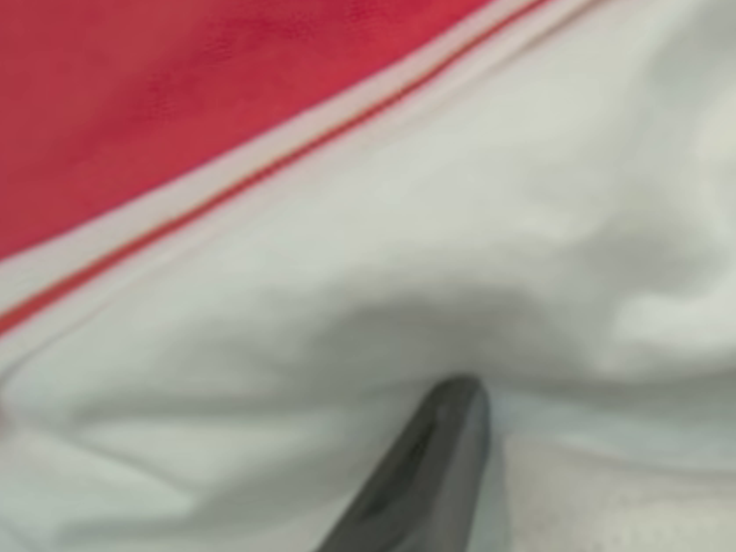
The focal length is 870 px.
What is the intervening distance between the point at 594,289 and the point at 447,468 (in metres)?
0.023

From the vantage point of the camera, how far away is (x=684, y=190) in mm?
83

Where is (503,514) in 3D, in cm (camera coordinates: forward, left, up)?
(9.9, -1.5, -2.8)

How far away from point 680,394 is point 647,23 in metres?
0.040

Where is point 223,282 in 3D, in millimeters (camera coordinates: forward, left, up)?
(97, 14, -1)

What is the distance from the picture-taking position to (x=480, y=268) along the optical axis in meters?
0.086

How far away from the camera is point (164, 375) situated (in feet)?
0.329

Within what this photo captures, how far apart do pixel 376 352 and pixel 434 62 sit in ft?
0.110

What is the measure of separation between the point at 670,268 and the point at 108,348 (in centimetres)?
6.0

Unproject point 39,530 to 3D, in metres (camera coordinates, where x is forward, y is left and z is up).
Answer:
(0.108, 0.036, -0.029)

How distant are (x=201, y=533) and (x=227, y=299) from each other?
0.029m

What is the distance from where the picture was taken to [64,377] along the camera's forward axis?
10.4 cm

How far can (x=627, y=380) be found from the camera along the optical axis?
0.088 m

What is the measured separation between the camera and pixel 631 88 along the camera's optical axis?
0.084m

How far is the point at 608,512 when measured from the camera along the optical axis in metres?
0.094

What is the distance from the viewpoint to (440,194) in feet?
0.288

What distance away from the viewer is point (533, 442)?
99mm
